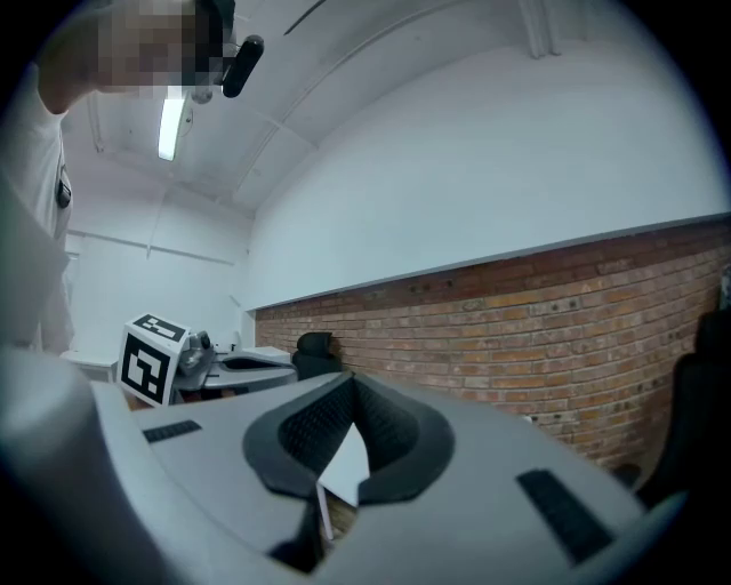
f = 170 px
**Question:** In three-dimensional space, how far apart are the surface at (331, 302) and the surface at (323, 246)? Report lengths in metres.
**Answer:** 0.393

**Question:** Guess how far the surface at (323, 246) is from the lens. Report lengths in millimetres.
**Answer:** 1128

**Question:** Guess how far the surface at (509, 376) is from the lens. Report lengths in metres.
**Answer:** 0.534

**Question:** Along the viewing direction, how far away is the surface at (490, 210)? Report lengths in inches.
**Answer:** 21.7

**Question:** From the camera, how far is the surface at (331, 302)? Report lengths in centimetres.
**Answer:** 121.4

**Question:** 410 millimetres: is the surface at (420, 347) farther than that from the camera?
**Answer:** Yes

